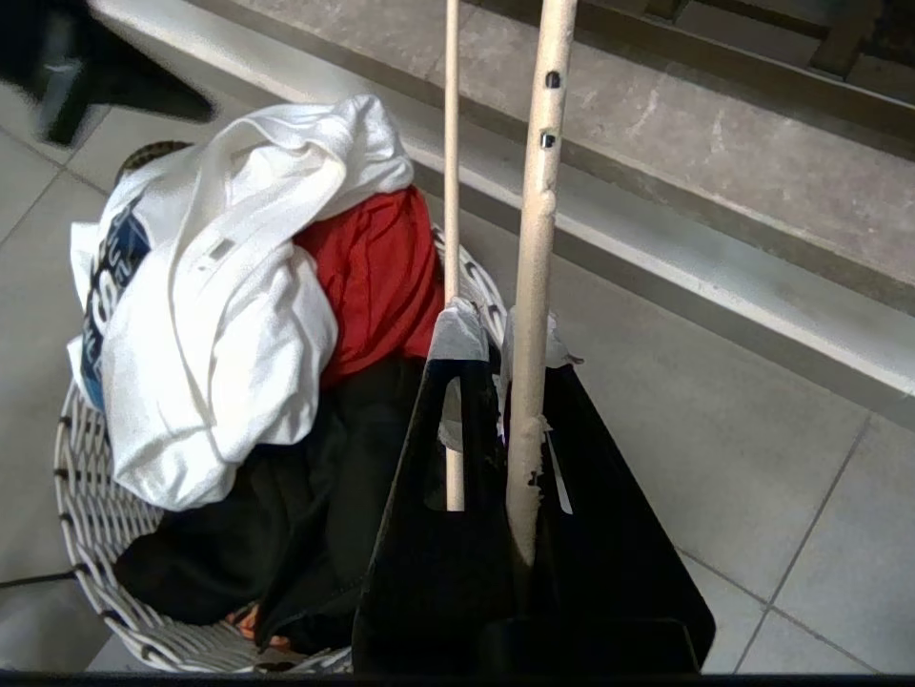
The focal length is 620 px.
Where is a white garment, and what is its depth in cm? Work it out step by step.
Location: (220, 325)
Endpoints: (136, 495), (294, 105)
Size in pixels = sqrt((294 - 136)**2 + (495 - 105)**2) = 421 px
Physical size ~ 26.5 cm
Depth = focal length * physical size / size in pixels = 620 * 26.5 / 421 = 39.0 cm
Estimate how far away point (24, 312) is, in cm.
96.6
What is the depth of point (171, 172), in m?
0.41
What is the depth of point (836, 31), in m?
0.41
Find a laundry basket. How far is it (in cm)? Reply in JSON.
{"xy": [110, 518], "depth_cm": 49.0}
